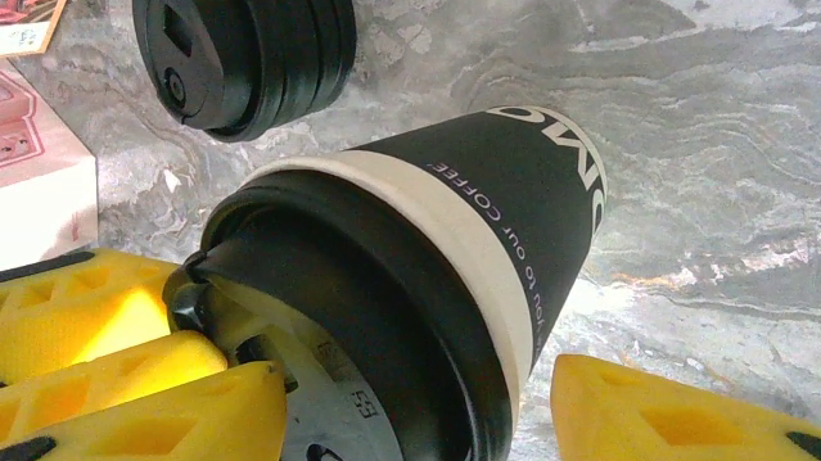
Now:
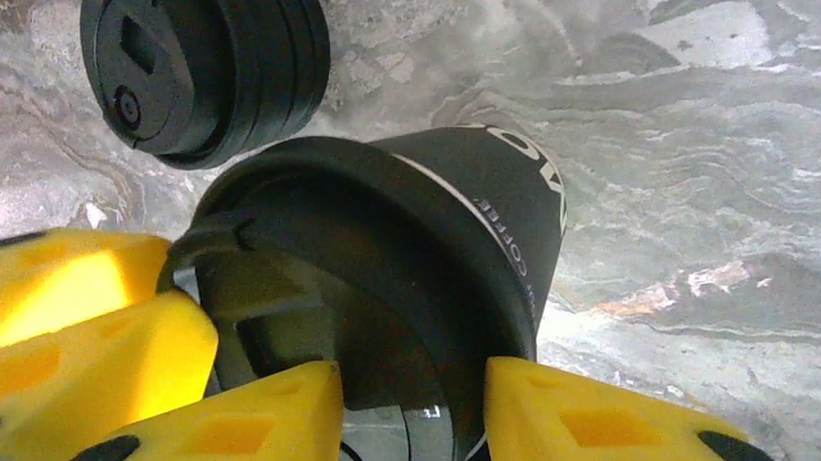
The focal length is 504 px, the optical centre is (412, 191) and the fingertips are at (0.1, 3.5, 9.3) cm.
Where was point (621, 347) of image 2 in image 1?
[639, 317]
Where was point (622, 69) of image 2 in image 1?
[635, 34]
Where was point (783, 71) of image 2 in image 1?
[810, 30]
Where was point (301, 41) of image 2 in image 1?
[324, 18]
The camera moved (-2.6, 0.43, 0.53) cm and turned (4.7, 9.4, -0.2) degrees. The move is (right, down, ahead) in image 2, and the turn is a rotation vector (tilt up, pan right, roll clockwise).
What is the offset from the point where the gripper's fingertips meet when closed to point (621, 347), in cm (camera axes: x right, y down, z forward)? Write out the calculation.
Same point in image 1: (639, 317)
Lens distortion: small
With the camera's turn undone = (639, 317) rotated by (-4.7, -9.4, 0.2) degrees = (549, 354)
Disparity in x = 549 - 621 = -72 px
Pixels from centre = 549 - 412 = 137 px
Depth = (focal length * move right - pixels from centre * move ahead) / disparity = (504 * (-2.6) - 137 * 0.53) / (-72) = (-1310.4 - 72.61) / (-72) = -1383.01 / (-72) = 19.2 cm
Right of the camera = (x - centre x) * depth / focal length = (621 - 412) * 19.2 / 504 = 8.0 cm
Down from the camera = (y - centre y) * depth / focal length = (347 - 191) * 19.2 / 504 = 5.9 cm
Offset = (right, down, depth) - fingertips = (8.0, 5.9, 19.2) - (0.1, 3.5, 9.3) = (7.9, 2.4, 9.9) cm
Between the fingers? no
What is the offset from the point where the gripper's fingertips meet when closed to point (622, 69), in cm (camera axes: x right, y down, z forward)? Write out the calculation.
Same point in image 1: (635, 34)
Lens distortion: small
With the camera's turn undone = (635, 34) rotated by (-4.7, -9.4, 0.2) degrees = (539, 86)
Disparity in x = 539 - 622 = -83 px
Pixels from centre = 539 - 412 = 127 px
Depth = (focal length * move right - pixels from centre * move ahead) / disparity = (504 * (-2.6) - 127 * 0.53) / (-83) = (-1310.4 - 67.31) / (-83) = -1377.71 / (-83) = 16.6 cm
Right of the camera = (x - centre x) * depth / focal length = (622 - 412) * 16.6 / 504 = 6.9 cm
Down from the camera = (y - centre y) * depth / focal length = (69 - 191) * 16.6 / 504 = -4.0 cm
Offset = (right, down, depth) - fingertips = (6.9, -4.0, 16.6) - (0.1, 3.5, 9.3) = (6.8, -7.5, 7.3) cm
Between the fingers? no
